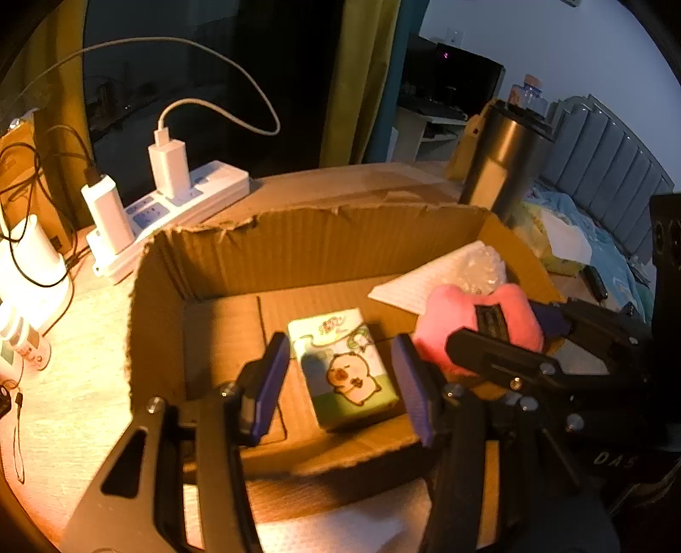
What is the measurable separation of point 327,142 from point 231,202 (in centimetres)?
59.8

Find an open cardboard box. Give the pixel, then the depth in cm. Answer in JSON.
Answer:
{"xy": [298, 243], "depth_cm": 16.5}

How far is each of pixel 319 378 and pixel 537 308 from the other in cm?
13.3

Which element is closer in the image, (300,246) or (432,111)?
(300,246)

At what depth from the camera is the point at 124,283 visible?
0.572 feet

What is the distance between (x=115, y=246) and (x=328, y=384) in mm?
200

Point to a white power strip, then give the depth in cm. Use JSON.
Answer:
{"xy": [179, 200], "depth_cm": 21.8}

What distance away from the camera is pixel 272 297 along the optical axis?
0.18 m

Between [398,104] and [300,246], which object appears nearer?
[300,246]

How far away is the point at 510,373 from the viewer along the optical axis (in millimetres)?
83

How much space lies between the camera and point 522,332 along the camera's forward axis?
104mm

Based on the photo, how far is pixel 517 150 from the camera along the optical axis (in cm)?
20.1

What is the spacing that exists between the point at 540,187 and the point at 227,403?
206.1 centimetres

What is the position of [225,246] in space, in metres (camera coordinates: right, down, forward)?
(-0.069, -0.018, 0.148)

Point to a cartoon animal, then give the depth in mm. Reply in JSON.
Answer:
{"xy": [343, 366], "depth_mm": 133}

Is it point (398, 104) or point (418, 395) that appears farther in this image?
point (398, 104)

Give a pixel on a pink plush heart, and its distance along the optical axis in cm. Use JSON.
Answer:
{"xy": [481, 323], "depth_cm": 11.0}

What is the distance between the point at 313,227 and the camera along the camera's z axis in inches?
6.32

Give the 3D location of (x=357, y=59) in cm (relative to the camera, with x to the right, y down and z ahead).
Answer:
(5.4, -61.1, 54.9)

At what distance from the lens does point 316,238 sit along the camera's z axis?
167mm

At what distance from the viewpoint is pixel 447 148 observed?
125.3cm
